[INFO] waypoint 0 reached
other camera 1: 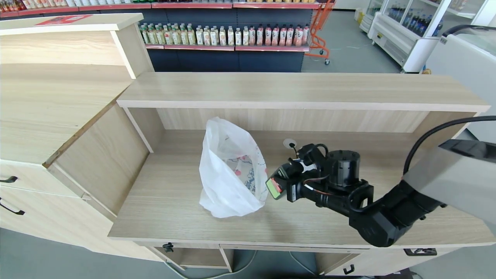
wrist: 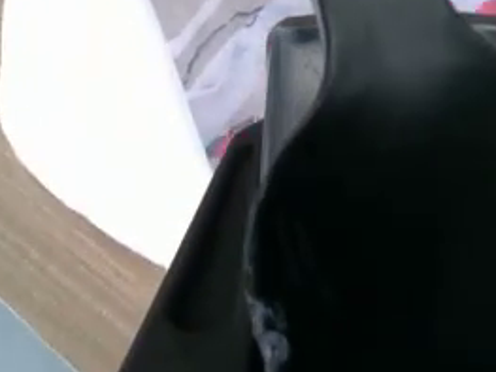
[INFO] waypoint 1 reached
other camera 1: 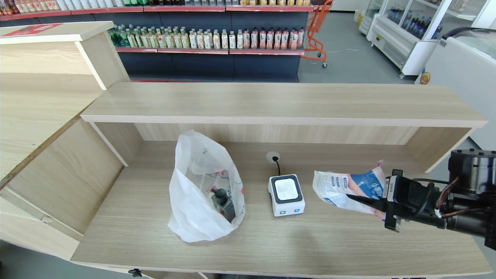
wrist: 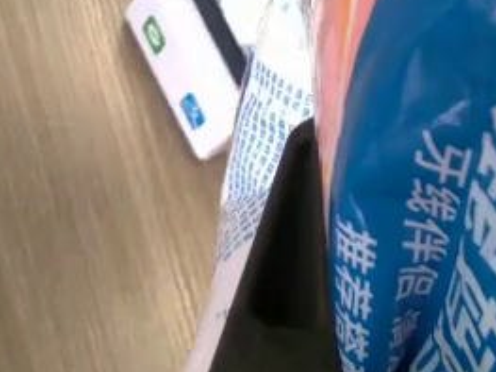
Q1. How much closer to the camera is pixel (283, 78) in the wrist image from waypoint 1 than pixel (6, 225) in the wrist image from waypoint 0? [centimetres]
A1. 20.9 cm

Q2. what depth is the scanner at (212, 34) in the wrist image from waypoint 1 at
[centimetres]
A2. 29.4 cm

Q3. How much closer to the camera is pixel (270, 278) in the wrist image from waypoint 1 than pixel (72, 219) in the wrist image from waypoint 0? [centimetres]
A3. 22.1 cm

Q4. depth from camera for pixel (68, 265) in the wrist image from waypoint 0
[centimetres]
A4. 30.4 cm

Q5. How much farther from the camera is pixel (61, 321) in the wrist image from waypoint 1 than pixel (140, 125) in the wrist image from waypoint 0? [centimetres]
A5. 8.4 cm

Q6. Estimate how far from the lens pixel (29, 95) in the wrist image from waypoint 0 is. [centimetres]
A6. 25.9 cm

